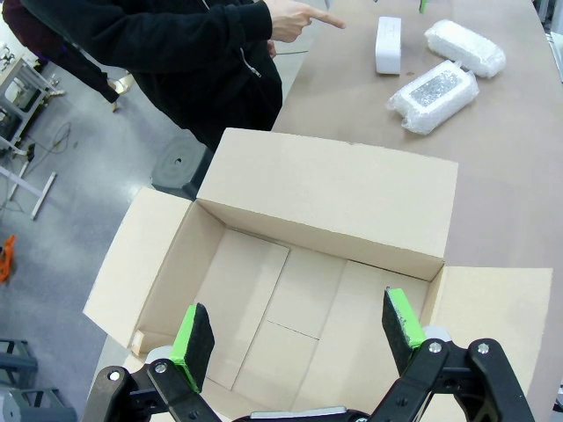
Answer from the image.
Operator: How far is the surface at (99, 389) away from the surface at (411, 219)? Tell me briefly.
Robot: Somewhere around 341 mm.
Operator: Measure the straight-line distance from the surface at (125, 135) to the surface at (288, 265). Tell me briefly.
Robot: approx 2303 mm
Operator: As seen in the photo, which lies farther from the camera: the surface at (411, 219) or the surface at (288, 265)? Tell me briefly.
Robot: the surface at (288, 265)
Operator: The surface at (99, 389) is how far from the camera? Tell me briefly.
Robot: Somewhere near 76 mm.
